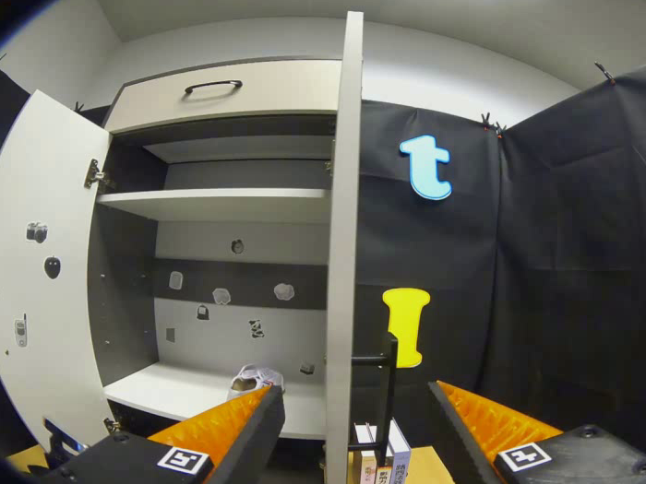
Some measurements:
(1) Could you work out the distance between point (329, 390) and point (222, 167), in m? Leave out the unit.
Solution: 0.734
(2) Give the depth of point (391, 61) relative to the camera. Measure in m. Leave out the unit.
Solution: 1.238
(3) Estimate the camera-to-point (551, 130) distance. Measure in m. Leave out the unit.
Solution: 0.759
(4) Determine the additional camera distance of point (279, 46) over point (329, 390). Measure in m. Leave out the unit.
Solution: 1.134
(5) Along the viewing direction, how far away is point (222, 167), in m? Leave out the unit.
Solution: 0.754
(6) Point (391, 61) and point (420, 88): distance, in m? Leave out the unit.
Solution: 0.265
